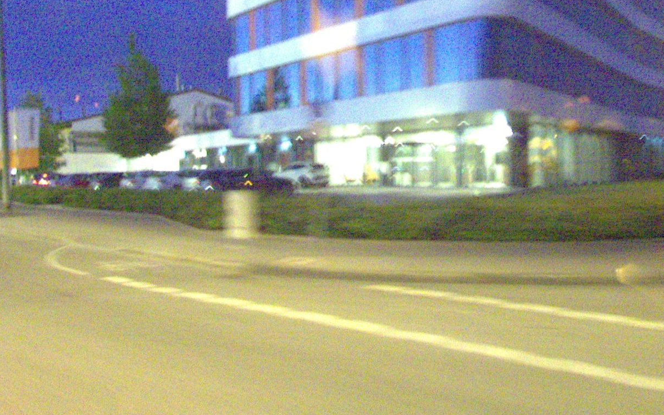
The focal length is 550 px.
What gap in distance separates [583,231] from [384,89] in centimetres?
1587

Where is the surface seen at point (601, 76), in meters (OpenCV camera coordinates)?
(15.55, -7.33, 30.94)

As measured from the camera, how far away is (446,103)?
21.3 metres

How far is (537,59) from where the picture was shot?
23282 millimetres

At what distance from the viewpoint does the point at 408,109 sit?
22.7m

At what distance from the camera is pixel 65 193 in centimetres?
3518

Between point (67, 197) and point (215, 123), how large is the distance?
46760mm

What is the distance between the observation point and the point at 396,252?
10.3 metres

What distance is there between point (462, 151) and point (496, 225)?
19.2m

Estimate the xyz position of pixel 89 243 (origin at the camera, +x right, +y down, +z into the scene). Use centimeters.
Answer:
(-666, 96, 1517)

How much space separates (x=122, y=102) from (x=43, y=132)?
2129cm

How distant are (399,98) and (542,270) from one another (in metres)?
15.9

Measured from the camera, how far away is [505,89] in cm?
2052

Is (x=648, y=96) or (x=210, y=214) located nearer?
(x=210, y=214)

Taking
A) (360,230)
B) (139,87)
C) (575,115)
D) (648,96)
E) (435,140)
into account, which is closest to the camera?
(360,230)

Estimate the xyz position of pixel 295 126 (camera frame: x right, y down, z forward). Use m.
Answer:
(-1.92, -4.10, 28.25)

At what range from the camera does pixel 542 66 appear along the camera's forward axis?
77.0 ft

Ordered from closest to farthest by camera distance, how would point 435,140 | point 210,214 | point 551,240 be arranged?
point 551,240
point 210,214
point 435,140

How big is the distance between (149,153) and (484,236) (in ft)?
78.7

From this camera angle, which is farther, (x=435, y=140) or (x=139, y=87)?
(x=139, y=87)

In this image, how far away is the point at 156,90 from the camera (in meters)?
31.4

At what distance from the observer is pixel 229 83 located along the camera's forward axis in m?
32.6

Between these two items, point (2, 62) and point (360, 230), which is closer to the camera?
point (360, 230)
